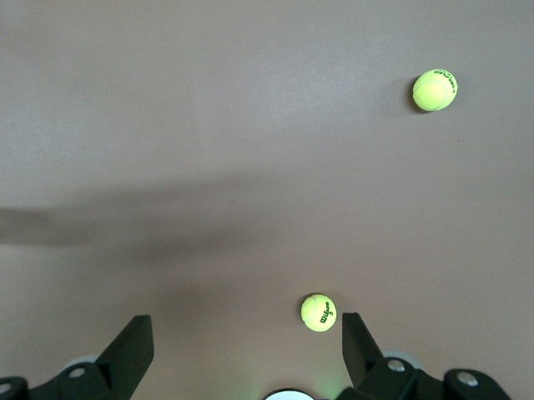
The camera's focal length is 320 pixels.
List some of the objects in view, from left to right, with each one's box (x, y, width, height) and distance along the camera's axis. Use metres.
1. yellow tennis ball: [301, 294, 35, 38], 0.607 m
2. yellow tennis ball: [413, 69, 45, 42], 0.518 m

